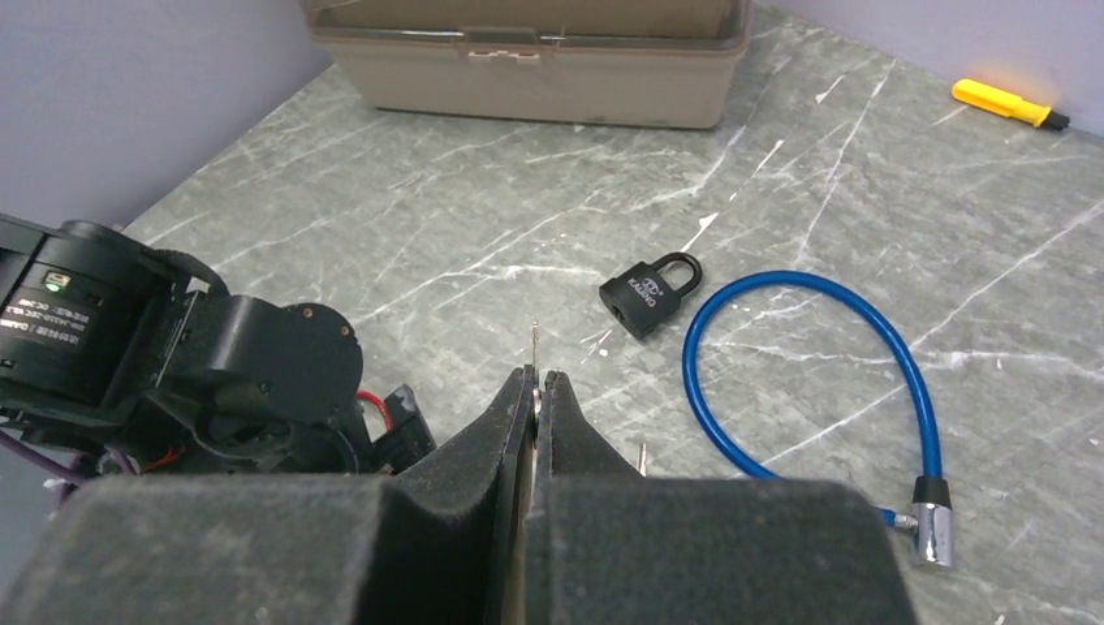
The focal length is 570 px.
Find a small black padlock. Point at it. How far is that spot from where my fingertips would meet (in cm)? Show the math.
Where the fingertips would meet: pixel (540, 381), depth ≈ 14.9 cm
Small black padlock: pixel (642, 300), depth ≈ 47.9 cm
Forward = object depth − fingertip depth = 47.9 − 14.9 = 33.0 cm
Right of the fingertips ≈ 7.4 cm
Down from the fingertips ≈ -2.7 cm
Distance = √(forward² + right² + down²) = √(33.0² + 7.4² + (-2.7)²) = 33.9 cm
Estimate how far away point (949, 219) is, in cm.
50.5
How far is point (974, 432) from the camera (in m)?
0.426
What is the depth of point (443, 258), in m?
0.556
